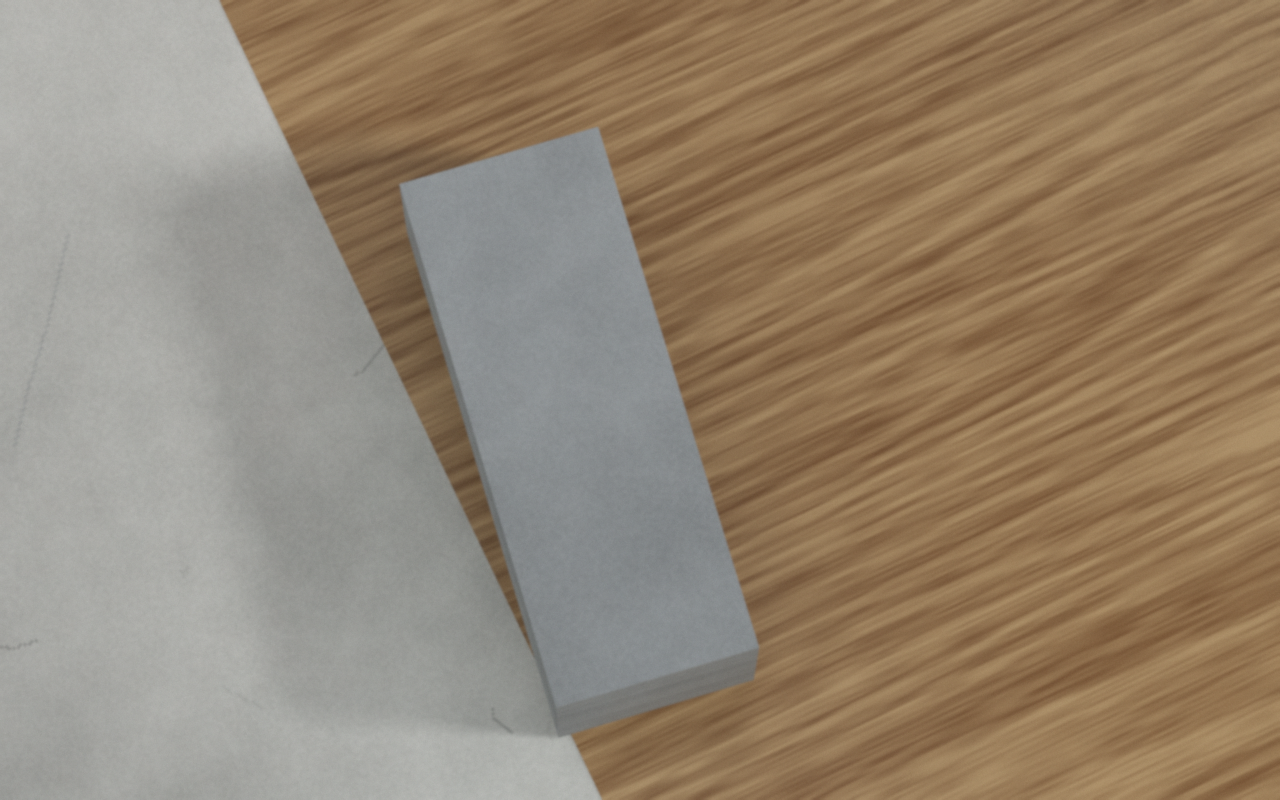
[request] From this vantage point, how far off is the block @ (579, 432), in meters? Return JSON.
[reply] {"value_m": 0.936}
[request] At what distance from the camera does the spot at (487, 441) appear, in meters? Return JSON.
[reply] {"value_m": 0.936}
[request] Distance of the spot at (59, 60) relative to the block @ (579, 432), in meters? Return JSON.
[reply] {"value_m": 0.136}
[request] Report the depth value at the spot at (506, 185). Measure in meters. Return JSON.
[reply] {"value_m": 0.946}
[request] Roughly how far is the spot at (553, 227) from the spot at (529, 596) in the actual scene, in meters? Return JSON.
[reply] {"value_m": 0.070}
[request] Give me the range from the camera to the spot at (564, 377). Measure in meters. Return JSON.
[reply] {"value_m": 0.938}
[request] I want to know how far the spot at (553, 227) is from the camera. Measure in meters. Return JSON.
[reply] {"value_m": 0.944}
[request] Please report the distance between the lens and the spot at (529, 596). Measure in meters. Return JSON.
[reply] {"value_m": 0.929}
